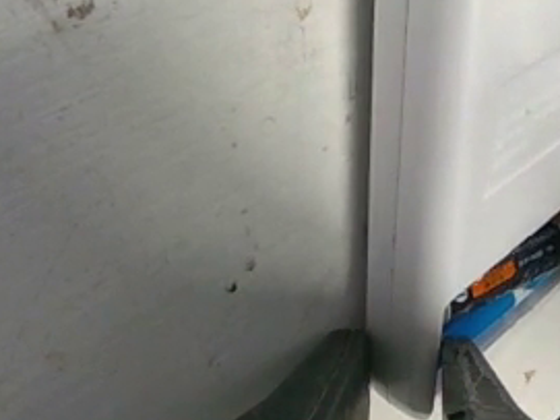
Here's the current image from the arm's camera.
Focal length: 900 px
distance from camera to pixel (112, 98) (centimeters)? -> 9.7 centimeters
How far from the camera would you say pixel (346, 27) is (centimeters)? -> 11.6 centimeters
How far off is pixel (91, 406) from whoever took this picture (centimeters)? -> 11.6 centimeters
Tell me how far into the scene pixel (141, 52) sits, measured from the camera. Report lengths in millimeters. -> 97 millimeters
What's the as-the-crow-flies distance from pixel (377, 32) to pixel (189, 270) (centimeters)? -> 3.8 centimeters
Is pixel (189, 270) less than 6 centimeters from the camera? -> no
